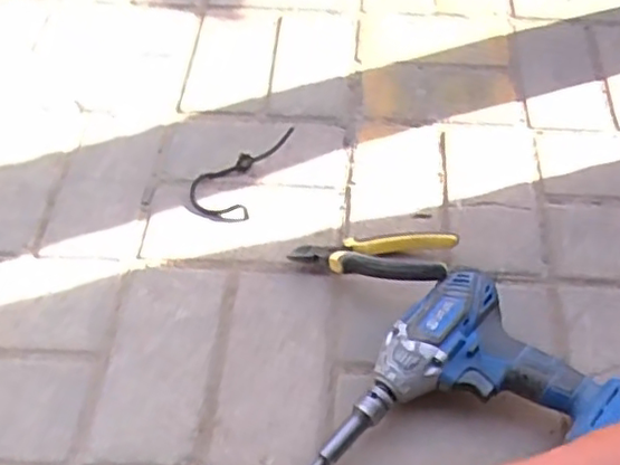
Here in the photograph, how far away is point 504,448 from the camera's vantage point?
0.552 metres

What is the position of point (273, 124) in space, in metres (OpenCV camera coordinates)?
(-0.040, -0.118, 0.765)

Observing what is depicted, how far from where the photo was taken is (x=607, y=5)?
93.4cm

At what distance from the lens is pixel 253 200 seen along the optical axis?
27.82 inches

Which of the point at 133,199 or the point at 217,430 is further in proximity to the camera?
the point at 133,199

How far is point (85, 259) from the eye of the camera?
67.9 cm

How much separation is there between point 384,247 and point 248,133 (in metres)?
0.212

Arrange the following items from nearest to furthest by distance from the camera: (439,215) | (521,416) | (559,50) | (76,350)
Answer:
(521,416)
(76,350)
(439,215)
(559,50)

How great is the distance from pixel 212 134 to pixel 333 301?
24.5 centimetres

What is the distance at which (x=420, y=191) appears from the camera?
0.712 metres

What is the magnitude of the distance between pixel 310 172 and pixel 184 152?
137 mm

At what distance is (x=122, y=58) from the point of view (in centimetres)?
84.0

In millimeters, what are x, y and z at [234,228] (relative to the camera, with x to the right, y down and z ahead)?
(-75, -4, 693)

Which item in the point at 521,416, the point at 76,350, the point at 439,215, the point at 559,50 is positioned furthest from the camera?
the point at 559,50

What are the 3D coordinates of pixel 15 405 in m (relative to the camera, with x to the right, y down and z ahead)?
(-0.244, 0.143, 0.590)

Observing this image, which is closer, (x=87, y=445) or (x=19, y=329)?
(x=87, y=445)

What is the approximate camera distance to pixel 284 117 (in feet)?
2.542

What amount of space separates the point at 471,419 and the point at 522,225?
21.5 cm

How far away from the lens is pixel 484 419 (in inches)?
22.13

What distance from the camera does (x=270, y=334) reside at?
24.39 inches

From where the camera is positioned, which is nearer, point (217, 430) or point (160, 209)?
point (217, 430)

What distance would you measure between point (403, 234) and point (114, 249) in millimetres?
281

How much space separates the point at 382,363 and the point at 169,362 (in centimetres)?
18.5
